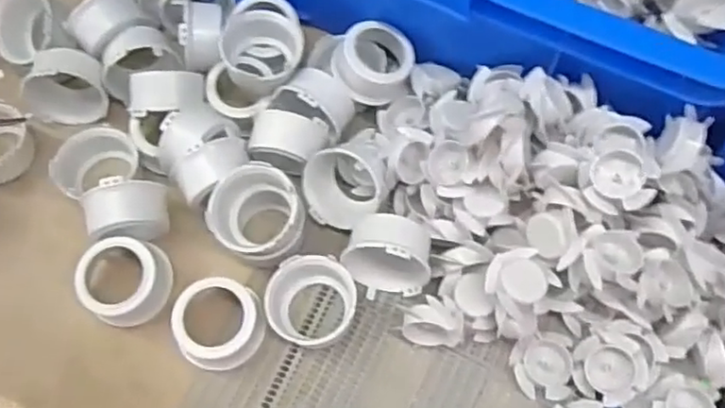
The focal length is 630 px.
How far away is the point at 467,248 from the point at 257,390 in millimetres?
151

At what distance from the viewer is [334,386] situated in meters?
0.38

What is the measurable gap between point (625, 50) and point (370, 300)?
8.07 inches

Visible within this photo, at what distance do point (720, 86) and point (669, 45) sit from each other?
0.03 metres

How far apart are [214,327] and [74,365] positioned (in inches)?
3.43

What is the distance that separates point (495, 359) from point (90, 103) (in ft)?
1.12

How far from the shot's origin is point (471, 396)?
0.38m

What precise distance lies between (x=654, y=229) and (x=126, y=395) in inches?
12.64

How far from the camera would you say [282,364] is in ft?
1.25

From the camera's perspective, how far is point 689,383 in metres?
0.37

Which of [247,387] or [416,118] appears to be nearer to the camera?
[247,387]

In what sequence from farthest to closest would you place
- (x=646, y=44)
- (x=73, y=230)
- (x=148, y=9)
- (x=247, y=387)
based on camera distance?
(x=148, y=9) → (x=73, y=230) → (x=247, y=387) → (x=646, y=44)

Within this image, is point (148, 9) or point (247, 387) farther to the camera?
point (148, 9)

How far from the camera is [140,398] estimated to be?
371 mm

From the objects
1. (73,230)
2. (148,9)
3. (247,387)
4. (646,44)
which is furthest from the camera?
(148,9)

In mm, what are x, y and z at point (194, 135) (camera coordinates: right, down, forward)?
(-104, -42, 390)

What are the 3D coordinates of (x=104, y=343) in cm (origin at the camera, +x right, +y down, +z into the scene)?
(-15.9, 8.6, 39.0)

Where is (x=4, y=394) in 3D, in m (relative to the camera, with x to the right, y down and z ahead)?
(-0.211, 0.112, 0.372)

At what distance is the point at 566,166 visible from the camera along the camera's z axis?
358mm

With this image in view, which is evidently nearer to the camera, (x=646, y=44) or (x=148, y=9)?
(x=646, y=44)

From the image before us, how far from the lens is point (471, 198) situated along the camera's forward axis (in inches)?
15.28

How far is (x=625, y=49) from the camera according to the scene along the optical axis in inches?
13.37

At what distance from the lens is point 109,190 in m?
0.38
